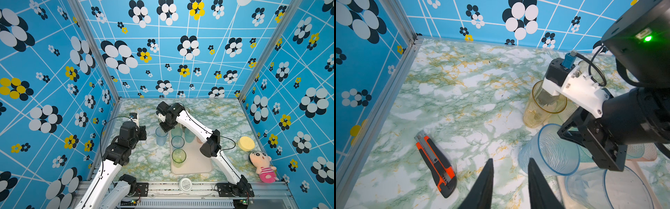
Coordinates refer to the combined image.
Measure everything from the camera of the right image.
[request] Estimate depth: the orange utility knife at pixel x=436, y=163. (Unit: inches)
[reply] Approximately 10.8in.
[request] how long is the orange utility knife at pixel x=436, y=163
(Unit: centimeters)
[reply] Probably 16.5cm.
